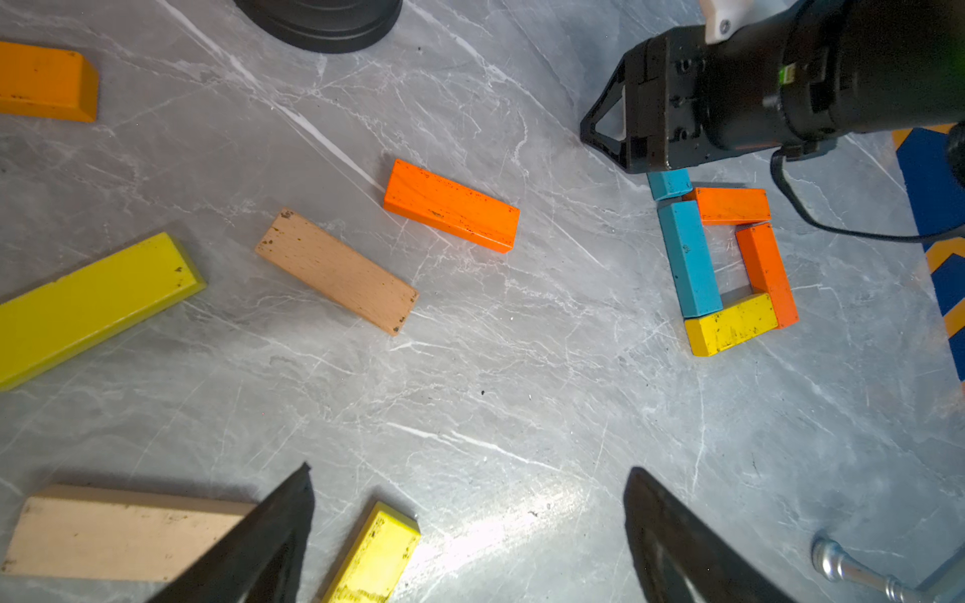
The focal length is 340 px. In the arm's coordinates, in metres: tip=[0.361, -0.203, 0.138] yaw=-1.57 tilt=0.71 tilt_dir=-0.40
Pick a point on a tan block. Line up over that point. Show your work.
Tan block: at (337, 272)
Going straight down, the gripper lands at: (410, 418)
Gap right in the picture ≈ -0.045 m
Gap up in the picture ≈ 0.079 m
Picture right, in the arm's axes = (cos(yaw), sin(yaw)) = (cos(-1.57), sin(-1.57)) = (0.001, -1.000)
Picture up, in the arm's axes = (-sin(yaw), cos(yaw)) = (1.000, 0.001)
Move = gap right × picture right + gap up × picture up = -0.045 × (0.001, -1.000) + 0.079 × (1.000, 0.001) = (0.079, 0.045) m
Goal = tip + move = (0.361, -0.203) + (0.079, 0.045) = (0.440, -0.158) m
Length of the move = √(0.079² + 0.045²) = 0.091 m
Lined up before moving (within 0.02 m)? 0.091 ≥ 0.02, so no
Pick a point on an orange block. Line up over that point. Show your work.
Orange block: at (451, 205)
Going straight down, the gripper lands at: (410, 418)
Gap right in the picture ≈ 0.021 m
Gap up in the picture ≈ 0.125 m
Picture right, in the arm's axes = (cos(yaw), sin(yaw)) = (cos(-1.57), sin(-1.57)) = (0.001, -1.000)
Picture up, in the arm's axes = (-sin(yaw), cos(yaw)) = (1.000, 0.001)
Move = gap right × picture right + gap up × picture up = 0.021 × (0.001, -1.000) + 0.125 × (1.000, 0.001) = (0.125, -0.021) m
Goal = tip + move = (0.361, -0.203) + (0.125, -0.021) = (0.486, -0.224) m
Length of the move = √(0.125² + (-0.021)²) = 0.127 m
Lined up before moving (within 0.02 m)? 0.127 ≥ 0.02, so no
